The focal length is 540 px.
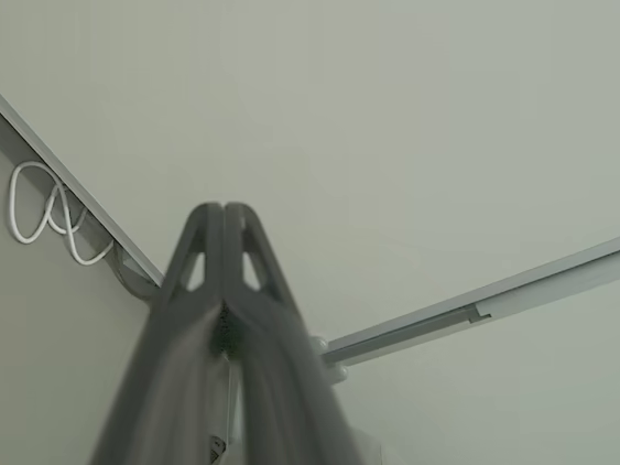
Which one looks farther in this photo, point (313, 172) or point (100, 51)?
point (313, 172)

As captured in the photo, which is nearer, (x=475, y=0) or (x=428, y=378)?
(x=475, y=0)

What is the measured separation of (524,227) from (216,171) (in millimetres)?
461

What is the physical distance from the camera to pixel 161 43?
65.2cm

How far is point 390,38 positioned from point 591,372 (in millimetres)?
708

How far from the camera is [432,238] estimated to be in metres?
0.850

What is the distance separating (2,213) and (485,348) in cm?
81.2

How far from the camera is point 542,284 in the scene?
910 millimetres

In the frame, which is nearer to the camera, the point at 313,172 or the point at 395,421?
the point at 313,172

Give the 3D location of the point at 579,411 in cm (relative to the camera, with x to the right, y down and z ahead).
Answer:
(48.8, 32.3, 107.8)

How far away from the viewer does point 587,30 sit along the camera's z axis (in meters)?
0.667

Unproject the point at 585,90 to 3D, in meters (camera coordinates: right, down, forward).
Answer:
(0.347, -0.181, 0.715)

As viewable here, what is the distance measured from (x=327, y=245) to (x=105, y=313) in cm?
36.9

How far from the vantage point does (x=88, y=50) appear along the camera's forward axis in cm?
65.3

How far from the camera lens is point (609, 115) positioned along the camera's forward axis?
735 millimetres

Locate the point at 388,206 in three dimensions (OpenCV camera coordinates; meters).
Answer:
(0.113, -0.040, 0.813)

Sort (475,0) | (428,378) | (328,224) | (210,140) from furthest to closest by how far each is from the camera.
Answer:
(428,378) > (328,224) > (210,140) > (475,0)

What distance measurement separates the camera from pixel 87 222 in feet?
2.893

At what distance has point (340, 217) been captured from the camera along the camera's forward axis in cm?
82.4

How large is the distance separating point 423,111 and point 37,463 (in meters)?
0.649

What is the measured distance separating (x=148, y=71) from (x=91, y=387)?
45.2cm

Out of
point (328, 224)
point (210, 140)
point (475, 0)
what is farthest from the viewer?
point (328, 224)

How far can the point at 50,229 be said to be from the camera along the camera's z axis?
788 millimetres
